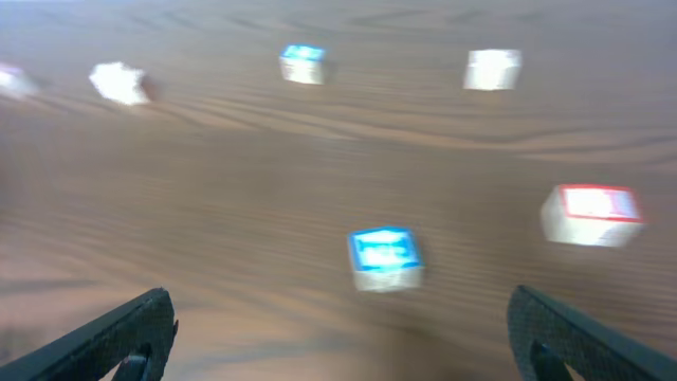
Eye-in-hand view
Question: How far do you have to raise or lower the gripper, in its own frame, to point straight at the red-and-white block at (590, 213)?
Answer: down: 3.5 cm

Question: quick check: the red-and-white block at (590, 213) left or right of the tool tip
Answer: right

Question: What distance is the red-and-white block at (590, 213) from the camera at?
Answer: approximately 22.1 cm

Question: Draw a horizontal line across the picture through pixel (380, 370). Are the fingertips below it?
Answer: no

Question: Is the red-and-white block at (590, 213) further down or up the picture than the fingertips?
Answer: up

